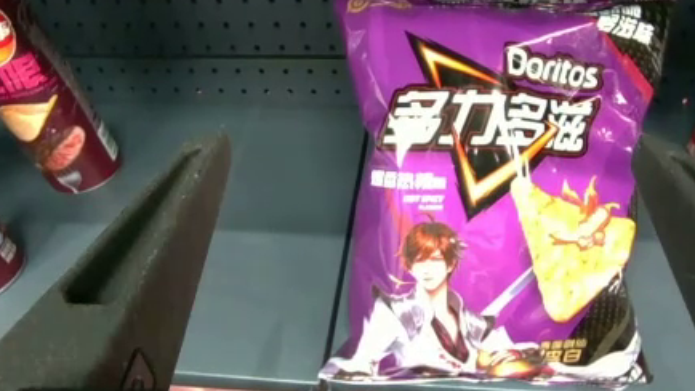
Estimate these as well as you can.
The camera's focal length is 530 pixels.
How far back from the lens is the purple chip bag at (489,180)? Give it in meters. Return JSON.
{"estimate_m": 0.283}
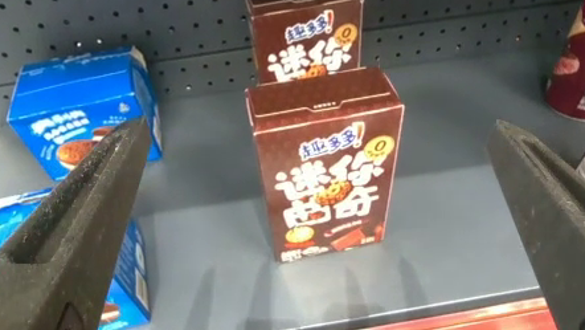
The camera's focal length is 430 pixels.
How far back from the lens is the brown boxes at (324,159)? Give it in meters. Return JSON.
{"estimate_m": 0.295}
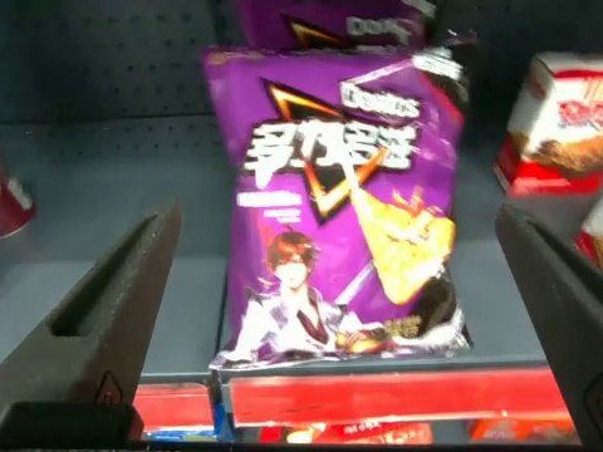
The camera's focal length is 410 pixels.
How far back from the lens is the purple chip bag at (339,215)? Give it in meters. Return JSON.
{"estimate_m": 0.279}
